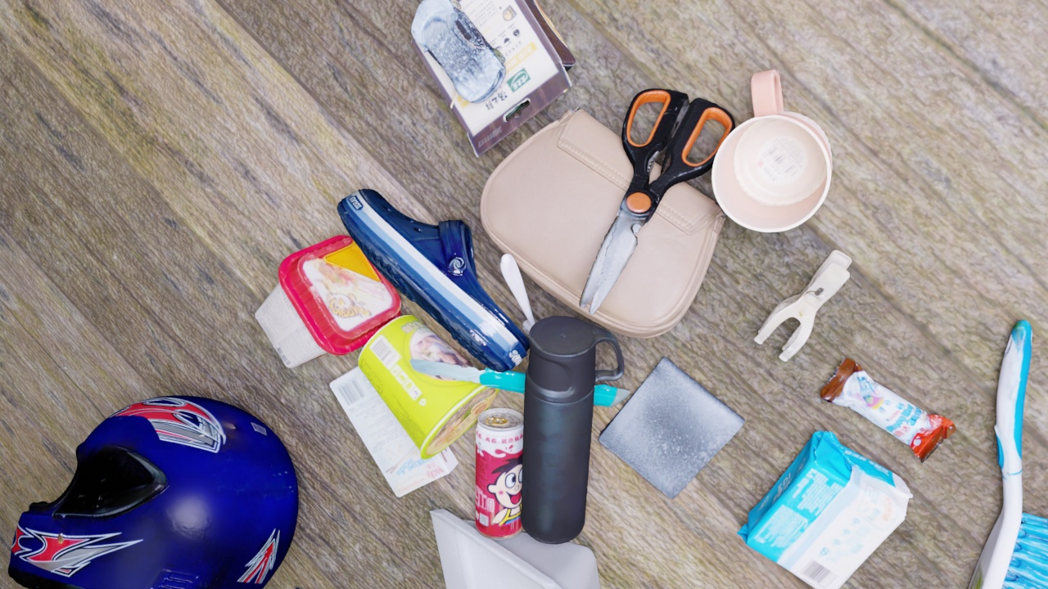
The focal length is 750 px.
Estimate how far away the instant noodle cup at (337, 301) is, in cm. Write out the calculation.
Edge pixels: (271, 346), (371, 264)
Real size ≈ 13.9 cm
Size in the image = √((371 - 271)² + (346 - 264)²) = 129 px
Distance from the camera = focal length × real size / size in the image = 750 × 13.9 / 129 = 80.8 cm
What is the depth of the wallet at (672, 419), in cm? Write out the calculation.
Edge pixels: (705, 388), (636, 471)
Real size ≈ 10.5 cm
Size in the image = √((705 - 636)² + (471 - 388)²) = 108 px
Distance from the camera = focal length × real size / size in the image = 750 × 10.5 / 108 = 72.9 cm
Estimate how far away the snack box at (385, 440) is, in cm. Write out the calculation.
Edge pixels: (357, 367), (428, 483)
Real size ≈ 15.7 cm
Size in the image = √((428 - 357)² + (483 - 367)²) = 136 px
Distance from the camera = focal length × real size / size in the image = 750 × 15.7 / 136 = 86.6 cm
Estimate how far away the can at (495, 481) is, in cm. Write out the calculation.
Edge pixels: (500, 408), (498, 538)
Real size ≈ 14.0 cm
Size in the image = √((500 - 498)² + (538 - 408)²) = 130 px
Distance from the camera = focal length × real size / size in the image = 750 × 14.0 / 130 = 80.8 cm
